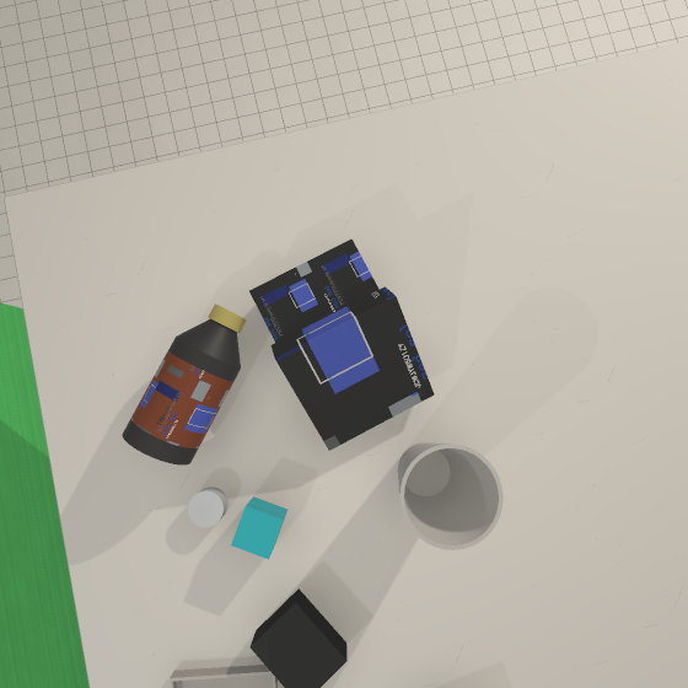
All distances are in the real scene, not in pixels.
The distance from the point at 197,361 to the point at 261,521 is 141 mm.
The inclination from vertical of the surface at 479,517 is 6°.
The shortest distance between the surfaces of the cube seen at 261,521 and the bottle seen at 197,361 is 59 mm.
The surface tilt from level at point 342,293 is 0°.
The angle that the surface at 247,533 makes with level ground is 0°.
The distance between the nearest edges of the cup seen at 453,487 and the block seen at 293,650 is 124 mm.
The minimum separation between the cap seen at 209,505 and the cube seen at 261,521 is 18 mm.
